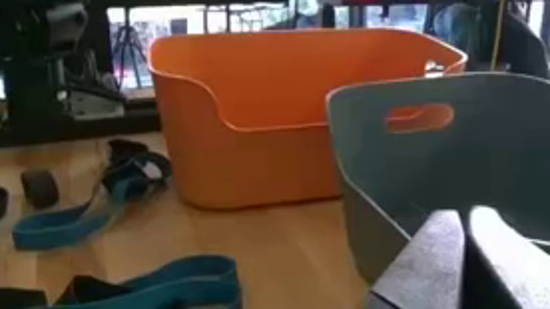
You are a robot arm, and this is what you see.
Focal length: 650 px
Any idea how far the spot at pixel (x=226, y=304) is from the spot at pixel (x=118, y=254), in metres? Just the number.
0.11
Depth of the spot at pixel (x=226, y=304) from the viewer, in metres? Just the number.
0.43
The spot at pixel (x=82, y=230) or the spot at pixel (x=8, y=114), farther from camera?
spot at pixel (x=8, y=114)
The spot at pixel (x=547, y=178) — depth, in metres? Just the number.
0.48
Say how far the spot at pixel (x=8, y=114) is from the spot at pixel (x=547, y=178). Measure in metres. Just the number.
0.54
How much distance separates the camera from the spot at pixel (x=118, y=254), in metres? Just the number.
0.50
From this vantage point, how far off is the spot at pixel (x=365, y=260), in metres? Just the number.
0.44
